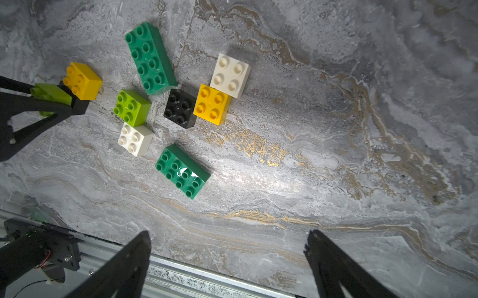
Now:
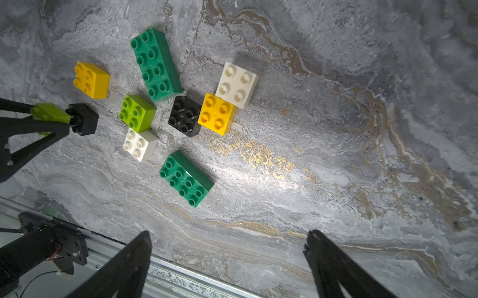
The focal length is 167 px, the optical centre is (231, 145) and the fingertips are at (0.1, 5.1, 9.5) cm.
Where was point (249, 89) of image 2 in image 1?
[242, 79]
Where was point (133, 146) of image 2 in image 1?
[128, 140]
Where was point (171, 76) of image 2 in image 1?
[166, 69]
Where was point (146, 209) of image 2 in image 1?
[141, 207]
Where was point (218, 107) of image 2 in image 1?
[213, 97]
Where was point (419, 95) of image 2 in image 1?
[396, 80]
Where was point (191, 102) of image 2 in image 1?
[186, 95]
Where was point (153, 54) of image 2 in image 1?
[148, 48]
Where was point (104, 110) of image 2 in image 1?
[97, 107]
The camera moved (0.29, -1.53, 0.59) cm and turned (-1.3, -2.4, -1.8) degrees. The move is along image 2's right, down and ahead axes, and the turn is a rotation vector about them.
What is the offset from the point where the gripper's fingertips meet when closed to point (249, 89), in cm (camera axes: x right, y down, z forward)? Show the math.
Same point in image 1: (242, 79)
Lens distortion: small
With the camera's turn undone = (242, 79) rotated by (1.3, 2.4, 1.8) degrees = (251, 75)
Shift in y = 75 − 89 = -14 px
Pixels from centre = 75 − 145 = -70 px
Depth = (focal length × move down − pixels from centre × move ahead) ÷ shift = (167 × (-1.53) − (-70) × 0.59) ÷ (-14) = (-255.51 − (-41.3)) ÷ (-14) = -214.21 ÷ (-14) = 15.3 cm
Right of the camera ≈ 1.6 cm
Down from the camera ≈ -4.8 cm
Offset = (right, down, depth) − fingertips = (1.6, -4.8, 15.3) − (0.1, 5.1, 9.5) = (1.5, -9.9, 5.8) cm
Is that point where the fingertips would close? no
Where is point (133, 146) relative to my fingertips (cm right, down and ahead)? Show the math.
Same point in image 1: (128, 140)
Lens distortion: small, but non-square pixels can throw off triangulation
Estimated depth ≈ 21.5 cm
Right of the camera = (x − centre x) × depth ÷ focal length = (133 − 231) × 21.5 ÷ 167 = -12.6 cm
Down from the camera = (y − centre y) × depth ÷ focal length = (146 − 145) × 21.5 ÷ 167 = 0.1 cm
Offset = (right, down, depth) − fingertips = (-12.6, 0.1, 21.5) − (0.1, 5.1, 9.5) = (-12.7, -5.0, 12.0) cm
Is that point where the fingertips would close? no
